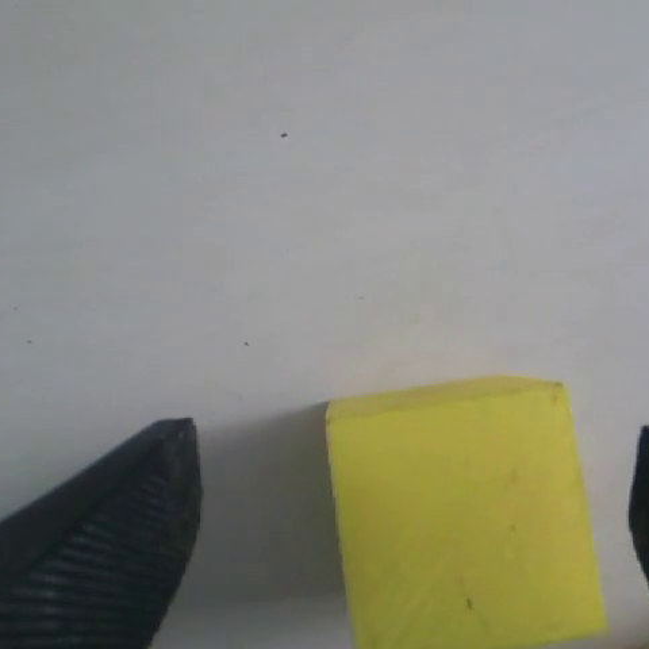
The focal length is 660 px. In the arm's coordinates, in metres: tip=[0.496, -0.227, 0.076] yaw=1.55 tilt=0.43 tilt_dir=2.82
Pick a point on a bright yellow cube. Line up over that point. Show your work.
Bright yellow cube: at (461, 494)
Where the gripper would land: (402, 435)
Gap right in the image ≈ 0.014 m
Gap up in the image ≈ -0.014 m
Image right, in the arm's axes = (cos(yaw), sin(yaw)) = (cos(1.55), sin(1.55)) = (0.021, 1.000)
Image up, in the arm's axes = (-sin(yaw), cos(yaw)) = (-1.000, 0.021)
Move = gap right · image right + gap up · image up = 0.014 · (0.021, 1.000) + (-0.014) · (-1.000, 0.021) = (0.014, 0.014) m
Goal = tip + move = (0.496, -0.227) + (0.014, 0.014) = (0.510, -0.213) m
Length of the move = √(0.014² + 0.014²) = 0.01980 m
Lined up before moving (within 0.02 m)? 0.01980 < 0.02, so yes
